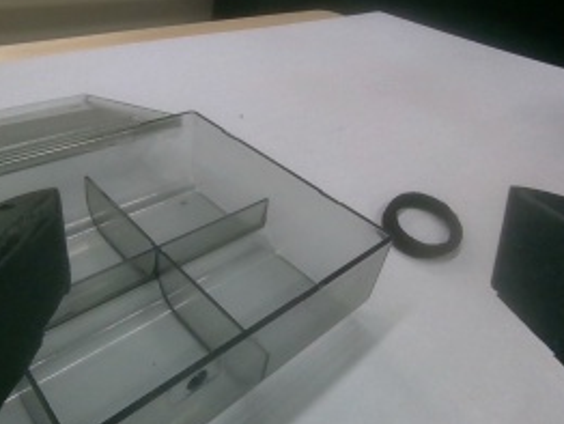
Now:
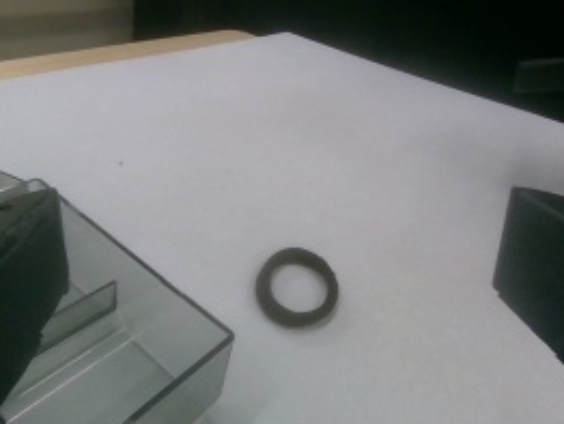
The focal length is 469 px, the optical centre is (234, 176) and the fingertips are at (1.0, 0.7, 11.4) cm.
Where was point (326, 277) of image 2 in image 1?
[448, 220]
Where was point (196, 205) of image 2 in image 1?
[317, 153]
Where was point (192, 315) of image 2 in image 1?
[350, 219]
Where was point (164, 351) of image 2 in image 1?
[311, 260]
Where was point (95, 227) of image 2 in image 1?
[248, 146]
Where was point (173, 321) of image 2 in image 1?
[326, 230]
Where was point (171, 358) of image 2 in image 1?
[318, 265]
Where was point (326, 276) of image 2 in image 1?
[447, 219]
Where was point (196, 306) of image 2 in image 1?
[354, 212]
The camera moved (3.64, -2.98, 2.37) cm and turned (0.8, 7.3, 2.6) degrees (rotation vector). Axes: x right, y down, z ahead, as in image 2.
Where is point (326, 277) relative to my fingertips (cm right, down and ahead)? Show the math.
Same point in image 1: (448, 220)
Lens distortion: small
Without the rotation = (448, 220) rotated by (-0.8, -7.3, -2.6) degrees = (381, 216)
Parallax in y = 216 - 277 = -61 px
Pixels from centre = 216 - 176 = 40 px
Depth = (focal length * move down - pixels from centre * move ahead) / parallax = (469 * (-2.98) - 40 * 2.37) / (-61) = (-1397.62 - 94.8) / (-61) = -1492.42 / (-61) = 24.5 cm
Right of the camera = (x - centre x) * depth / focal length = (326 - 234) * 24.5 / 469 = 4.8 cm
Down from the camera = (y - centre y) * depth / focal length = (277 - 176) * 24.5 / 469 = 5.3 cm
Offset = (right, down, depth) - fingertips = (4.8, 5.3, 24.5) - (1.0, 0.7, 11.4) = (3.8, 4.6, 13.1) cm
Is that point where the fingertips would close? no
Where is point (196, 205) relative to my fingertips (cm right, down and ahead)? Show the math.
Same point in image 1: (317, 153)
Lens distortion: small
Without the rotation = (317, 153) rotated by (-0.8, -7.3, -2.6) degrees = (255, 158)
Parallax in x = 255 - 196 = 59 px
Pixels from centre = 255 - 234 = 21 px
Depth = (focal length * move right - pixels from centre * move ahead) / parallax = (469 * 3.64 - 21 * 2.37) / 59 = (1707.16 - 49.77) / 59 = 1657.39 / 59 = 28.1 cm
Right of the camera = (x - centre x) * depth / focal length = (196 - 234) * 28.1 / 469 = -2.3 cm
Down from the camera = (y - centre y) * depth / focal length = (205 - 176) * 28.1 / 469 = 1.7 cm
Offset = (right, down, depth) - fingertips = (-2.3, 1.7, 28.1) - (1.0, 0.7, 11.4) = (-3.3, 1.0, 16.7) cm
Is that point where the fingertips would close? no
